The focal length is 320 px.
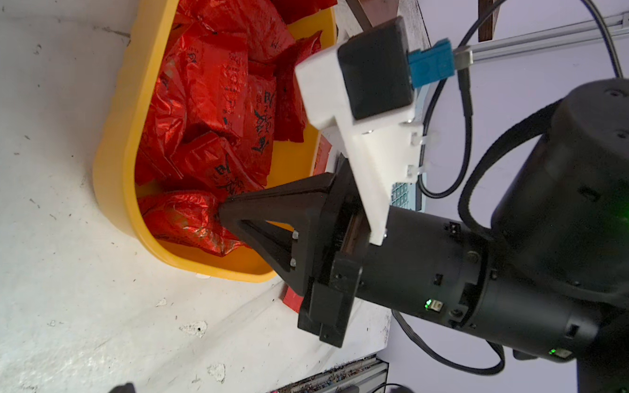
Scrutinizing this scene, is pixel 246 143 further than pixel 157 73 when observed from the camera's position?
Yes

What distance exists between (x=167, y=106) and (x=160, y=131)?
1.4 centimetres

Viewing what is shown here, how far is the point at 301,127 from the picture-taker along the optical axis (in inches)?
11.21

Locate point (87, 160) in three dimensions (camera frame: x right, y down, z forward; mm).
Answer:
(-141, -21, 179)

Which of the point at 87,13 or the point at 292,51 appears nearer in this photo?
the point at 87,13

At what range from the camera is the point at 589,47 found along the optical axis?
782mm

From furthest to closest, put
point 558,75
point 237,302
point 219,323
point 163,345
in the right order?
1. point 558,75
2. point 237,302
3. point 219,323
4. point 163,345

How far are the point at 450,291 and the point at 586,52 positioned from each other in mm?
844

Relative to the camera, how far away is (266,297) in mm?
344

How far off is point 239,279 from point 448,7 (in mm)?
773

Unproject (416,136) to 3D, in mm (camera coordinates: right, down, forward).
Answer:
(46, -25, 159)

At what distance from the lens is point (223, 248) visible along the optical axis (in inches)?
8.24

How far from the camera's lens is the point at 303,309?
0.603ft

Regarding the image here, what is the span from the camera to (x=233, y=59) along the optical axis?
0.736 ft

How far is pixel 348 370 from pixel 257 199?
51.1 cm

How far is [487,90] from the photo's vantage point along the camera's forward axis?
852 mm

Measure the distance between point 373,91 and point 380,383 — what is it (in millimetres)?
761

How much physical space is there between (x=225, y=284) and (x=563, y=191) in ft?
0.815

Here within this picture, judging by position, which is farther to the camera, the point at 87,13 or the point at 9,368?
the point at 87,13

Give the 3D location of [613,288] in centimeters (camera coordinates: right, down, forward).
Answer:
(11.5, 3.5, 14.2)

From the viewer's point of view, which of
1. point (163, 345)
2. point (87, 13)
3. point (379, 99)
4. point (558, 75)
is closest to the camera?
point (379, 99)

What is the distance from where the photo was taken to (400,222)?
0.605 feet

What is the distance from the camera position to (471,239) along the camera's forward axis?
0.177m
